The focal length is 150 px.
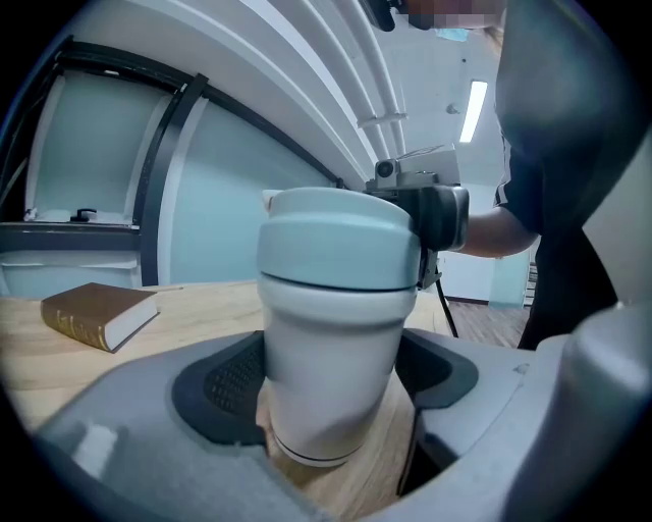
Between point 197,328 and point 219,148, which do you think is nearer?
point 197,328

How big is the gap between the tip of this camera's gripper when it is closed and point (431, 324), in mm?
371

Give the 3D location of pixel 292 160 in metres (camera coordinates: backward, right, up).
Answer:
(-1.233, -0.329, 0.890)

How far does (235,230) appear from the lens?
2.935 ft

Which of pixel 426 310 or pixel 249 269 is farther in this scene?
pixel 249 269

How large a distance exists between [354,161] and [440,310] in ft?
5.508

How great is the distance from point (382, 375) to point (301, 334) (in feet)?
0.157

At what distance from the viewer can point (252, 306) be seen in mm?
363

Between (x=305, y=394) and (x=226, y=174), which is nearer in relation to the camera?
(x=305, y=394)

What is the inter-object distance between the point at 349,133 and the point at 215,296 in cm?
164.8

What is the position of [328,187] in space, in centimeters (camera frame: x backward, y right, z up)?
(-179.2, -0.9, 88.8)

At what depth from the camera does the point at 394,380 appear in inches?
7.10

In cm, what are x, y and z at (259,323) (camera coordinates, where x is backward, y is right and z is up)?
(-28.5, -14.3, -13.2)

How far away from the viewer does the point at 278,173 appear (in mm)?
1128

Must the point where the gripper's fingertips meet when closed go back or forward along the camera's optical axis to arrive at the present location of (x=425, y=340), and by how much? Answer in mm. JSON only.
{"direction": "back", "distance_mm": 47}

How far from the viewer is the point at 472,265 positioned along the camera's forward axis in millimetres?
2585

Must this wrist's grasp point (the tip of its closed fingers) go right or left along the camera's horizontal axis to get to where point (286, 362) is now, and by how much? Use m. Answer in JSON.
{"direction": "left", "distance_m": 0.027}

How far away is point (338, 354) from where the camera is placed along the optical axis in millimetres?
52

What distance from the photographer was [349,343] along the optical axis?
5.1cm

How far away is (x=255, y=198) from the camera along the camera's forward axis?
0.984m

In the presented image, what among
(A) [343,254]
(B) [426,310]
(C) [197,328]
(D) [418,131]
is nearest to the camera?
(A) [343,254]

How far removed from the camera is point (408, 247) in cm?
5.3

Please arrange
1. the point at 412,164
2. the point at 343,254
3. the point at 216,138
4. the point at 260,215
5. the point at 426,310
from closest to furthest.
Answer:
the point at 343,254, the point at 412,164, the point at 426,310, the point at 216,138, the point at 260,215

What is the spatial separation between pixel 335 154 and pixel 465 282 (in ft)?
11.468

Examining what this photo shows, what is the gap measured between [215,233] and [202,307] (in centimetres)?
66.2

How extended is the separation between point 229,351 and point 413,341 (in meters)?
0.086

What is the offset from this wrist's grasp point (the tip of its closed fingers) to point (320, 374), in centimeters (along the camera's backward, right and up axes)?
(5.5, -1.2, 0.6)
